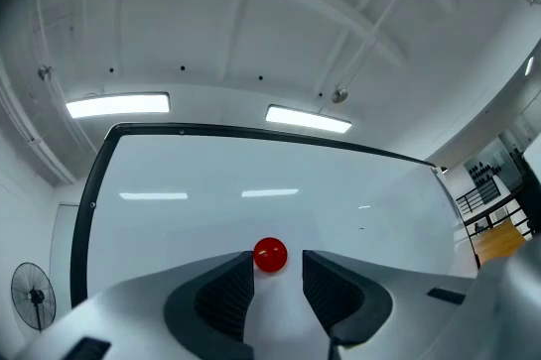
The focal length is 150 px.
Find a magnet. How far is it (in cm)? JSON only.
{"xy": [269, 256], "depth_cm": 11.7}
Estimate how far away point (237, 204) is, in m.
0.143
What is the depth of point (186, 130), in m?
0.164
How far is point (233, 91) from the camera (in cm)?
187.6
